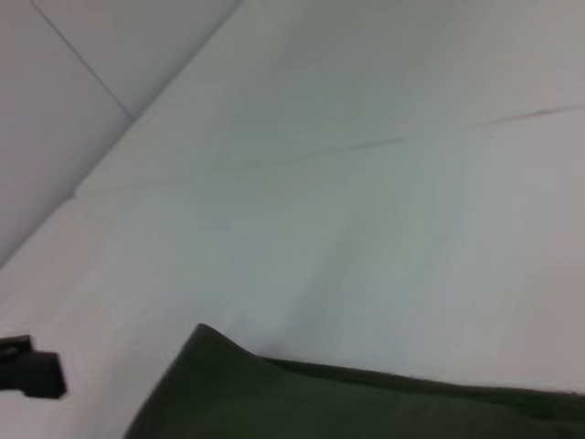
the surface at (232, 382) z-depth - 30 centimeters
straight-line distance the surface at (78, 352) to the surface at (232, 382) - 26 centimeters
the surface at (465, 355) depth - 28 centimeters
